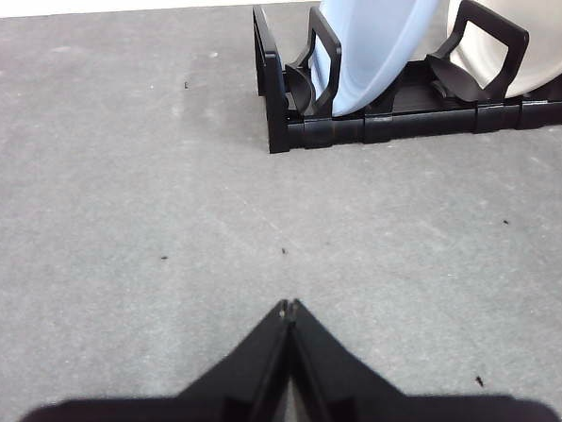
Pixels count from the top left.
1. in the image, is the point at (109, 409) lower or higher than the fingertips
Lower.
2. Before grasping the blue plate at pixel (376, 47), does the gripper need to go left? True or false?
False.
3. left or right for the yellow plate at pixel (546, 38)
right
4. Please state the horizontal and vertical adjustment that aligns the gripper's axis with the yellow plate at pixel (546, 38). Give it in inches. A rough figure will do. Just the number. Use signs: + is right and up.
8, 4
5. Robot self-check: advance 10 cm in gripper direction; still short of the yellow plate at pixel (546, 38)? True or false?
True.
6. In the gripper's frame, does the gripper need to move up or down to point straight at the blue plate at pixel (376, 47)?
up
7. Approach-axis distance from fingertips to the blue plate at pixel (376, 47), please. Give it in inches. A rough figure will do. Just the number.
10
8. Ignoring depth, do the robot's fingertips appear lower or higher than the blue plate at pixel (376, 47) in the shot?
Lower.
